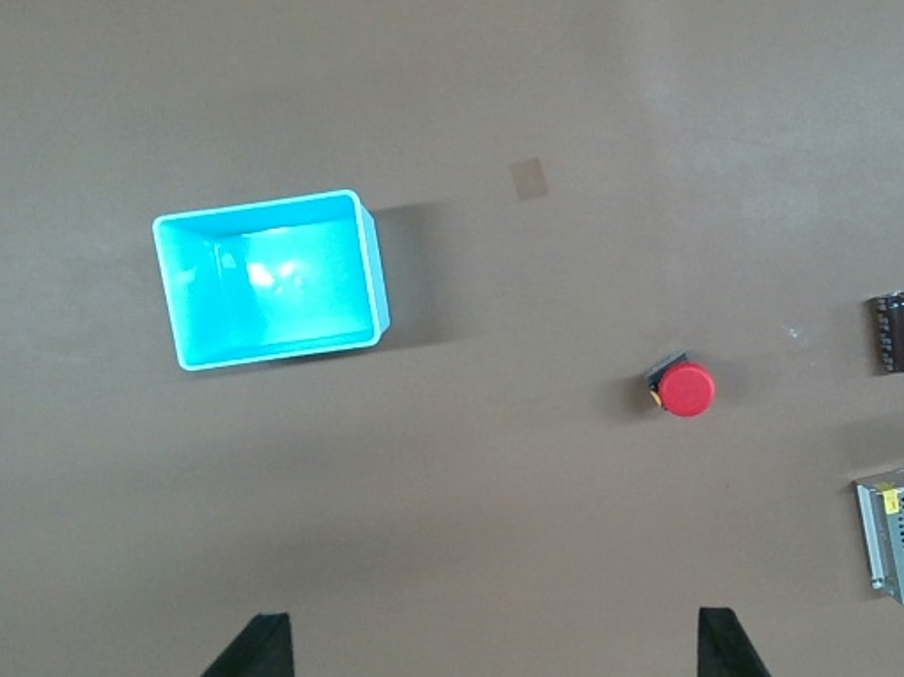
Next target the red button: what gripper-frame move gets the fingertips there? 11.2 centimeters to the right, then 2.2 centimeters up, then 32.1 centimeters forward
